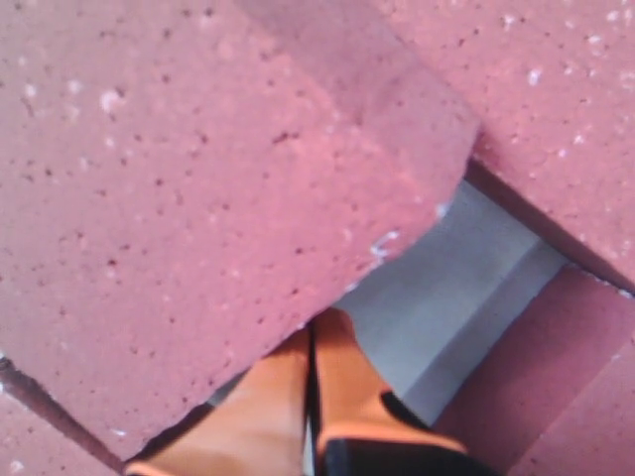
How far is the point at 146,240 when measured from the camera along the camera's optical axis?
0.295 ft

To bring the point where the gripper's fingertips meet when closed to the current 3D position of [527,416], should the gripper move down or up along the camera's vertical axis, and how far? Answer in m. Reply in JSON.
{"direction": "down", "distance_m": 0.022}

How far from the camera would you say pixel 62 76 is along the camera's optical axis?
0.269 ft

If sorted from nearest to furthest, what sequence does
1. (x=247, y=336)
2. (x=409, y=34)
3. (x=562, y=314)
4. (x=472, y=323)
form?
1. (x=247, y=336)
2. (x=409, y=34)
3. (x=562, y=314)
4. (x=472, y=323)

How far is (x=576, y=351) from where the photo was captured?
132 mm

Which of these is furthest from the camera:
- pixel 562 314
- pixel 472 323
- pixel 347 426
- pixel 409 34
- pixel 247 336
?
pixel 472 323

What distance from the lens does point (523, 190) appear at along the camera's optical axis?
0.382ft

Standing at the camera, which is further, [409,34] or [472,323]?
[472,323]

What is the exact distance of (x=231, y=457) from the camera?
0.061 meters

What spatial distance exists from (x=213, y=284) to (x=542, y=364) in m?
0.102

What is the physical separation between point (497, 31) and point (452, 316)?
0.315ft

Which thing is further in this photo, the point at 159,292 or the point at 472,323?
the point at 472,323

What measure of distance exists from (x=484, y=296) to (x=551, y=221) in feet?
0.176

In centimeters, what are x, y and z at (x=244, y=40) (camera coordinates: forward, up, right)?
(7.3, 2.6, -1.1)

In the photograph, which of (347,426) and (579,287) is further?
(579,287)

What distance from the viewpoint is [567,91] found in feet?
0.373

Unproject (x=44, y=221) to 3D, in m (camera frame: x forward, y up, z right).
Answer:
(0.094, -0.001, -0.052)

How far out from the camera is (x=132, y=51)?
78 mm

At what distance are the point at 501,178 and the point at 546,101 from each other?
20 mm

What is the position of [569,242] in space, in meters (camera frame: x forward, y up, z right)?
(0.130, -0.007, 0.067)

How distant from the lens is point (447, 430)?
0.161 m

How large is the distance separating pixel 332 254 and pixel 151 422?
0.211ft

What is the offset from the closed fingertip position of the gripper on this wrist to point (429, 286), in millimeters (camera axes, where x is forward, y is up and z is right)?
(49, 8, 39)

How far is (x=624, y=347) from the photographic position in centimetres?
11.9

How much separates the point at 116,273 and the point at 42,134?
0.028 m

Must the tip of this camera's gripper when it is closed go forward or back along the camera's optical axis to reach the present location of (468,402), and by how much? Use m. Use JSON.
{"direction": "forward", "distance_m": 0.041}

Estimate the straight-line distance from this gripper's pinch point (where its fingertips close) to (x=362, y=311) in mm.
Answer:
54
